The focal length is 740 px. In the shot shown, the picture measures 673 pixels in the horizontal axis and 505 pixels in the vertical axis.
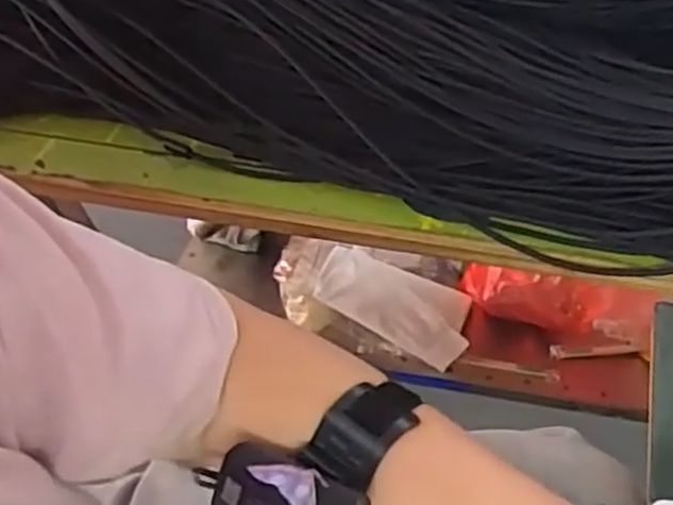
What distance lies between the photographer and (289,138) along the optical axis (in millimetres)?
524

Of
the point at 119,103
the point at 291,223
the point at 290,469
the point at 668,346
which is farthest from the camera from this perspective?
the point at 119,103

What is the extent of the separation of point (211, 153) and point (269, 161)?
4.4 cm

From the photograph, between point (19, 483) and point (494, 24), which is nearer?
point (19, 483)

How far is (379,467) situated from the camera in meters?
0.347

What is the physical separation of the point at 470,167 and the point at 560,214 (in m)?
0.069

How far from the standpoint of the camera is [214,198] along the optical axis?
51.5 centimetres

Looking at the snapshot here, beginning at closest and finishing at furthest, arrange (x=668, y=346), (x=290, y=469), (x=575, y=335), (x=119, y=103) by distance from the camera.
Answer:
(x=290, y=469), (x=668, y=346), (x=119, y=103), (x=575, y=335)

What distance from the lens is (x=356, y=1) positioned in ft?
1.827

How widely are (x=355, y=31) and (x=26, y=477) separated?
0.357m

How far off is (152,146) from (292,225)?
12.4 centimetres

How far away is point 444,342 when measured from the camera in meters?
0.804

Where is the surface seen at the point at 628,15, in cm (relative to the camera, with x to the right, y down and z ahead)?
(21.2, -17.4, 50.5)

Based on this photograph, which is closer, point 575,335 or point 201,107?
point 201,107

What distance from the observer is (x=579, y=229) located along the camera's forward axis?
1.458 feet

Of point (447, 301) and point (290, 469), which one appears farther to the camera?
point (447, 301)

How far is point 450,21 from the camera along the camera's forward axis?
53.2cm

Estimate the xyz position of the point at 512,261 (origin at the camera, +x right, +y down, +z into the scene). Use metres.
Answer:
(0.111, 0.005, 0.454)

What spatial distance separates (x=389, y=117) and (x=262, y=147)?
0.090 m

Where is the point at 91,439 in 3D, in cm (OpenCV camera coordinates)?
(-9.2, 7.3, 32.2)

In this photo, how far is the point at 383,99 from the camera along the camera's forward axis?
0.510 meters

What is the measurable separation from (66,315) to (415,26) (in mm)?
334

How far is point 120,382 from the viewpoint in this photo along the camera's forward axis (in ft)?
1.039
